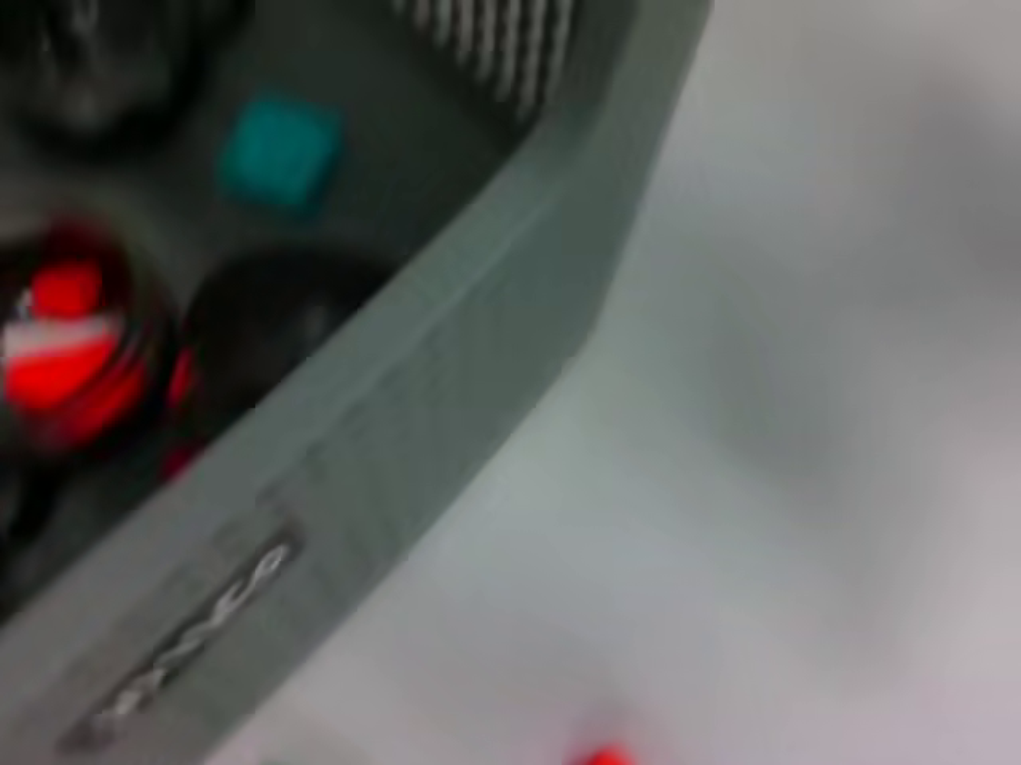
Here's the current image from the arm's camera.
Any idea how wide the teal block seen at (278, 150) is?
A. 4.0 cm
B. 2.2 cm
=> A
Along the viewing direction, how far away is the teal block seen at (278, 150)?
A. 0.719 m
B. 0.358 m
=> B
